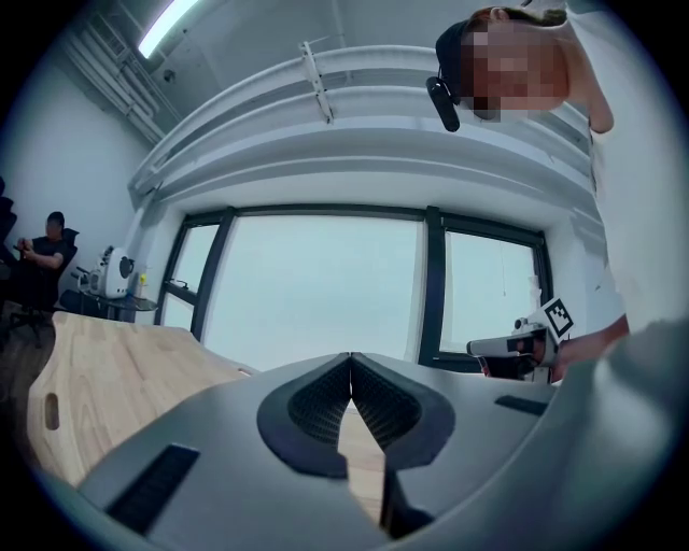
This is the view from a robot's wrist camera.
Query: I need to know which is nearer the camera, the point at (256, 160) or the point at (239, 210).
Result: the point at (256, 160)
Query: farther from camera: the point at (368, 329) or the point at (310, 254)?
Result: the point at (310, 254)
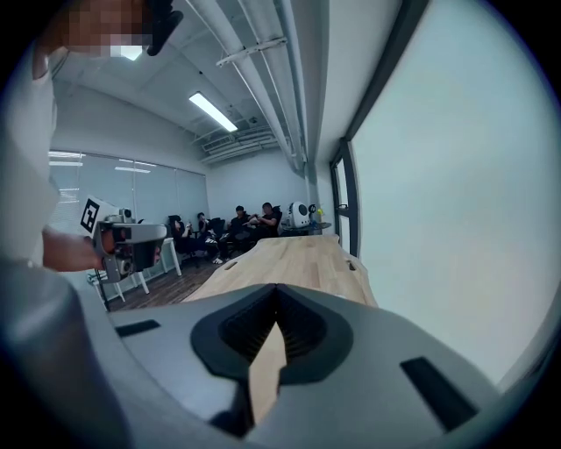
Query: I need to know which is nearer the camera, the point at (272, 169) or the point at (163, 235).
Result: the point at (163, 235)
Query: farther from camera: the point at (289, 117) or the point at (355, 110)?
Result: the point at (289, 117)
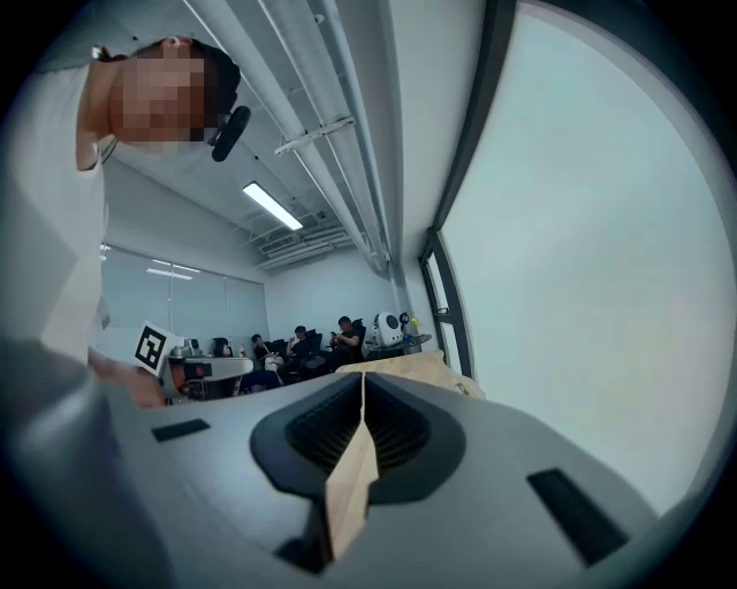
Query: I need to know which is nearer the camera, the point at (228, 293) or the point at (350, 184).
Result: the point at (350, 184)
